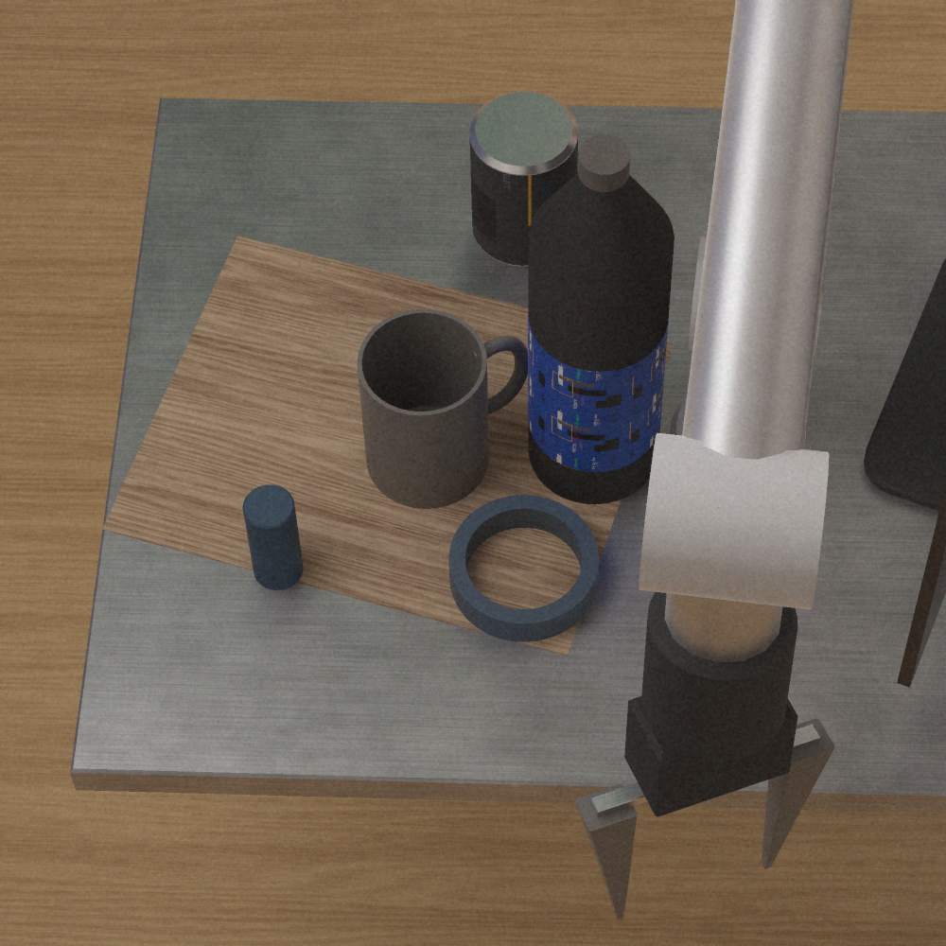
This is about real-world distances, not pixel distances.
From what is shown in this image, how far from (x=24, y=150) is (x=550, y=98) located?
1.156 m

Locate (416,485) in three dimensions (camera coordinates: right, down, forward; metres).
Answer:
(-0.037, 0.008, 1.747)

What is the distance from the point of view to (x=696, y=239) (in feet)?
6.196

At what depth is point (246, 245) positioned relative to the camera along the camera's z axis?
1.892m

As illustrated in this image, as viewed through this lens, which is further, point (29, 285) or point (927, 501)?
point (29, 285)

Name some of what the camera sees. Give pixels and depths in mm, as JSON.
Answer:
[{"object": "bottle", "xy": [597, 328], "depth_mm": 1601}, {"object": "can", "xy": [517, 167], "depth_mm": 1787}]

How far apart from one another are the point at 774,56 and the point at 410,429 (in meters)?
0.532

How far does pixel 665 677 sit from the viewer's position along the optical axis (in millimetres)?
1247

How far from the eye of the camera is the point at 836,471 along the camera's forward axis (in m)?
1.781

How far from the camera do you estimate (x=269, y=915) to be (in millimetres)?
2360

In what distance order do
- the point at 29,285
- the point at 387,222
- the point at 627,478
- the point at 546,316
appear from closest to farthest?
the point at 546,316 → the point at 627,478 → the point at 387,222 → the point at 29,285

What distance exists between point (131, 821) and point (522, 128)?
89.0 centimetres

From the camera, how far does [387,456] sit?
1.730 m

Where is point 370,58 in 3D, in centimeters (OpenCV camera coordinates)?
(-11.2, -45.4, 290.2)

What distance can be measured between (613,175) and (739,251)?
1.104 feet

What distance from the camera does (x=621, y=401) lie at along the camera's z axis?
167.1 cm

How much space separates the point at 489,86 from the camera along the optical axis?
287.7cm

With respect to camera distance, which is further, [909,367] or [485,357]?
[909,367]
